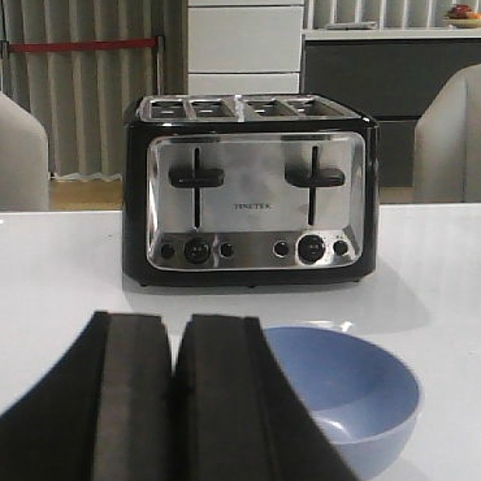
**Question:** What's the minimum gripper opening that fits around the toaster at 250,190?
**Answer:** 0.253 meters

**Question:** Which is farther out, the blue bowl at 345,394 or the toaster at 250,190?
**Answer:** the toaster

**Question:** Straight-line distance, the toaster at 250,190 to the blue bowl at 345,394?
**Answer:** 0.243 meters

